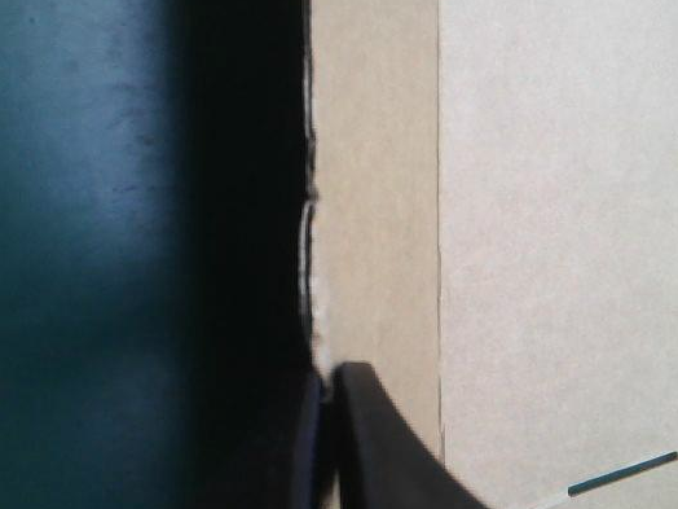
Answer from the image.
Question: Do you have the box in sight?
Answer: yes

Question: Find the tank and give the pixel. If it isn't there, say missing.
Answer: missing

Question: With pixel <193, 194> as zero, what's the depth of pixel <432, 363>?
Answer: 37 mm

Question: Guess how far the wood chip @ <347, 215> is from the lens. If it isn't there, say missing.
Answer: missing

